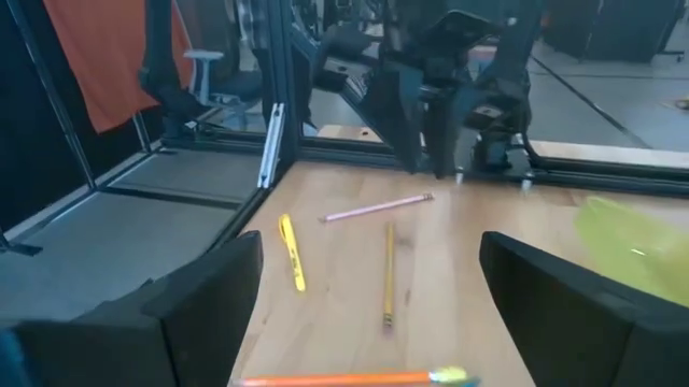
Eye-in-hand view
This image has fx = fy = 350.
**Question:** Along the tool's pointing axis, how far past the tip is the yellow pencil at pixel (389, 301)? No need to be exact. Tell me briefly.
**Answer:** 0.21 meters ahead.

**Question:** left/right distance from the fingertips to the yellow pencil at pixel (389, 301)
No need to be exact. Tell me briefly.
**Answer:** Estimate: 0.04 meters right.

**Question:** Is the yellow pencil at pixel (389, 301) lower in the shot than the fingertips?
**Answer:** Yes.

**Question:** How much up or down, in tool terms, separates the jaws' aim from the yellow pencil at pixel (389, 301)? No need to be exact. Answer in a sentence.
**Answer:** I'd say 0.19 meters down.

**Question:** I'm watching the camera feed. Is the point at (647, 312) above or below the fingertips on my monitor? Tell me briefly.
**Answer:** In the camera image, the point at (647, 312) is below the fingertips.

